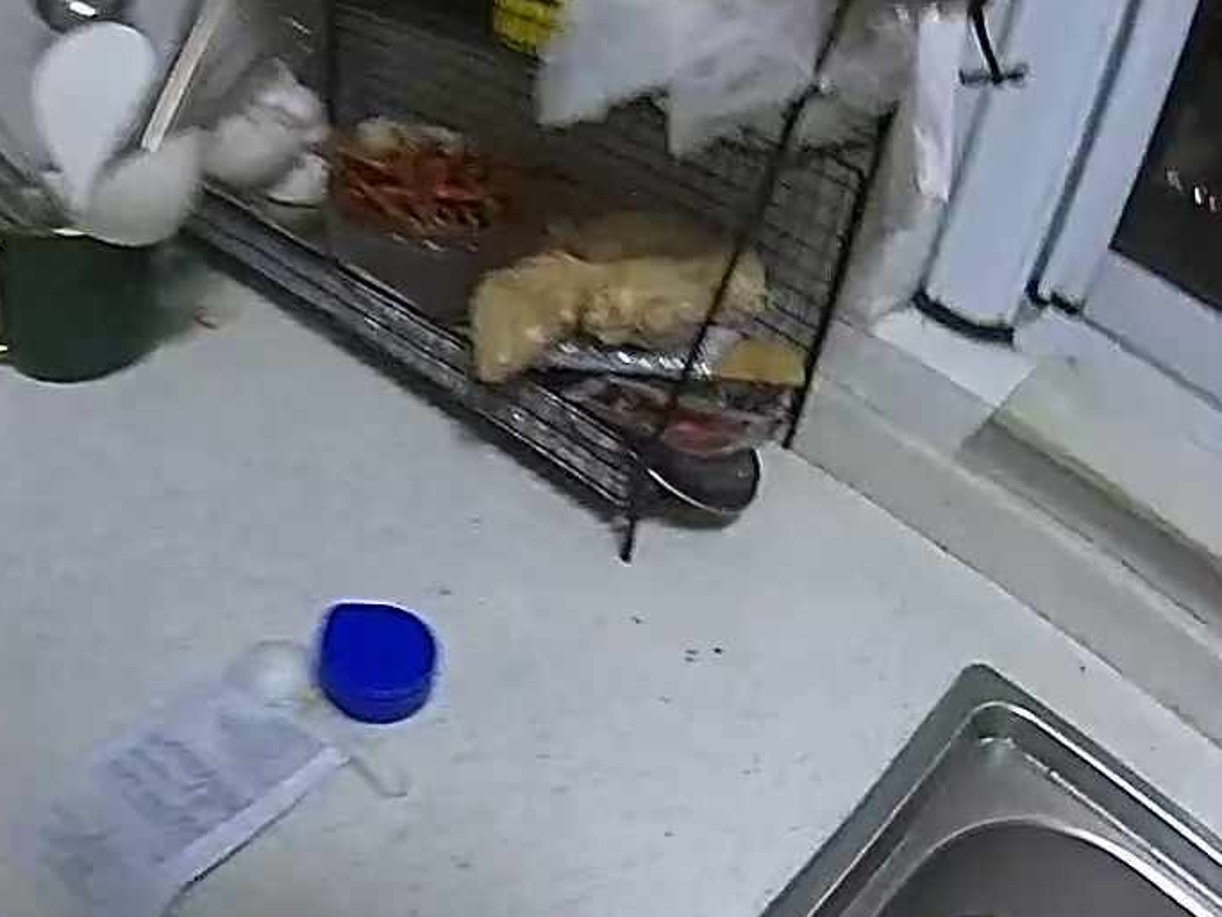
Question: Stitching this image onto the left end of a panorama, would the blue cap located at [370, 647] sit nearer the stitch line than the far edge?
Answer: No

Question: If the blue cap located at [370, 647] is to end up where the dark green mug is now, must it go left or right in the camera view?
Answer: Left

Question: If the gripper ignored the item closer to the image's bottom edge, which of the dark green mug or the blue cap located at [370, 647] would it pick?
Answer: The dark green mug

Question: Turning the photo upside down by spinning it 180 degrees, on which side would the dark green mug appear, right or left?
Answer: Right

